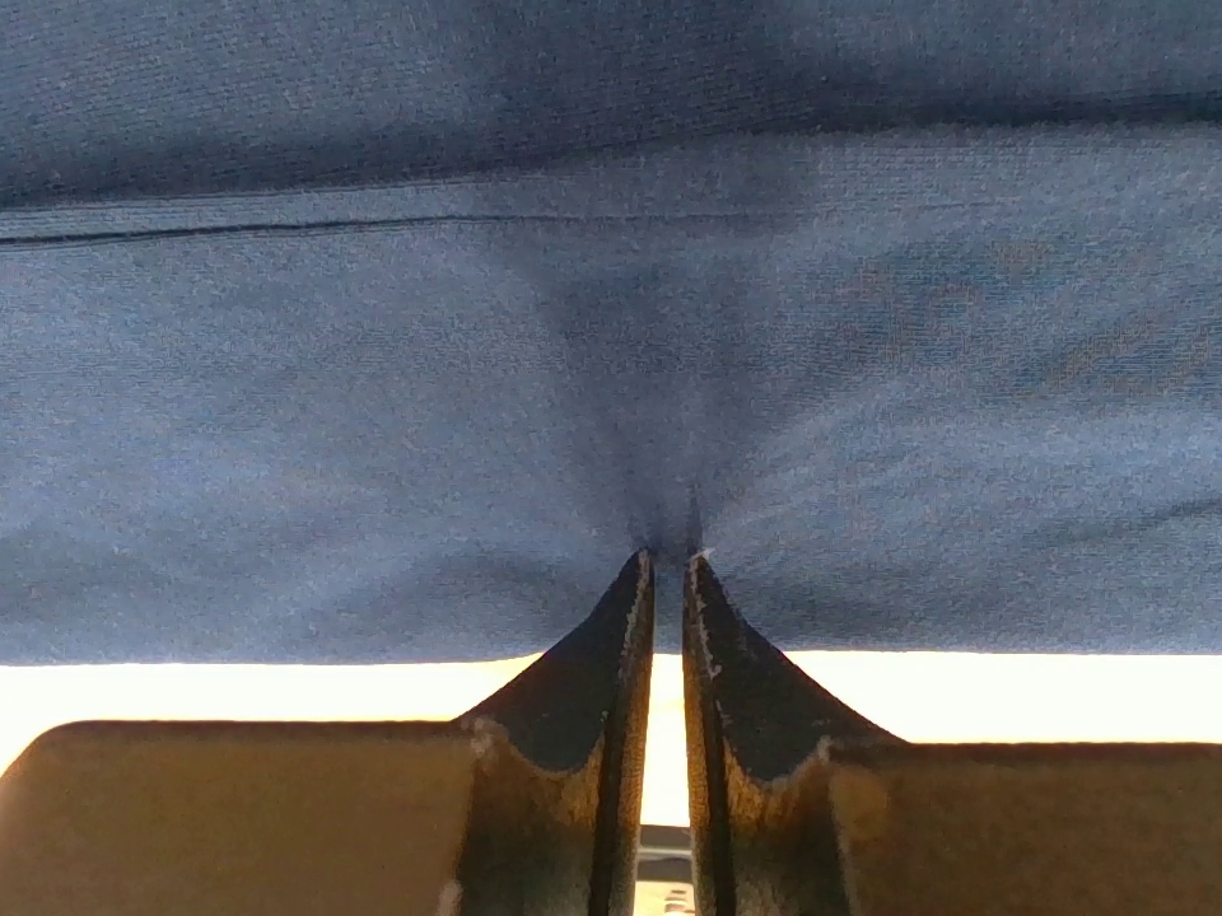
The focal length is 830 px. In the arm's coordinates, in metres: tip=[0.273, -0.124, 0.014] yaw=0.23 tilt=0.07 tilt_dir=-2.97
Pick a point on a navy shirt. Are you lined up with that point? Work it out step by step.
Navy shirt: pixel (993, 439)
Where the gripper would land: (666, 569)
Gap right in the picture ≈ 0.045 m
Gap up in the picture ≈ 0.041 m
Picture right, in the arm's axes = (cos(yaw), sin(yaw)) = (cos(0.23), sin(0.23)) = (0.974, 0.228)
Picture up, in the arm's axes = (-sin(yaw), cos(yaw)) = (-0.228, 0.974)
Move = gap right · picture right + gap up · picture up = 0.045 · (0.974, 0.228) + 0.041 · (-0.228, 0.974) = (0.034, 0.050) m
New position = tip + move = (0.273, -0.124) + (0.034, 0.050) = (0.307, -0.074) m
Distance to move = √(0.034² + 0.050²) = 0.060 m
Lined up (within 0.02 m)? 0.060 ≥ 0.02, so no
